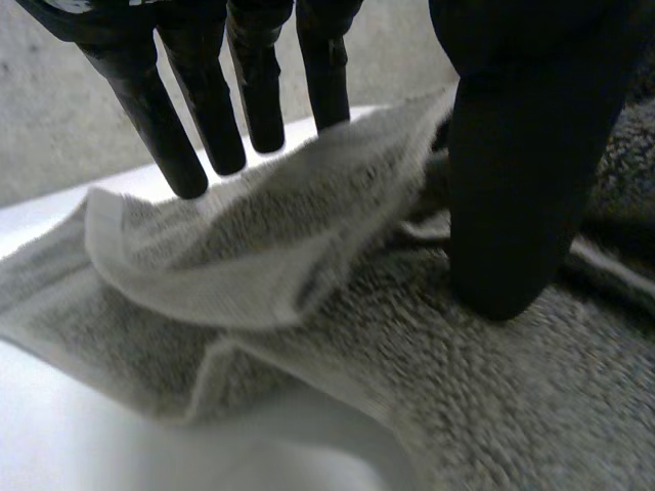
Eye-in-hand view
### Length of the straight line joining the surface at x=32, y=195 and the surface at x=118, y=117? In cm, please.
Around 15.3 centimeters

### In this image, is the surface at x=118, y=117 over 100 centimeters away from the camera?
No

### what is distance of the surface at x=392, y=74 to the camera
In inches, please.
Around 37.5 inches

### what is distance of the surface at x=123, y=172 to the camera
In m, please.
Around 0.576 meters

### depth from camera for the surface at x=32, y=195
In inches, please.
Around 19.9 inches

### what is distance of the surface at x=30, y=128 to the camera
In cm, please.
Around 49.2 centimeters

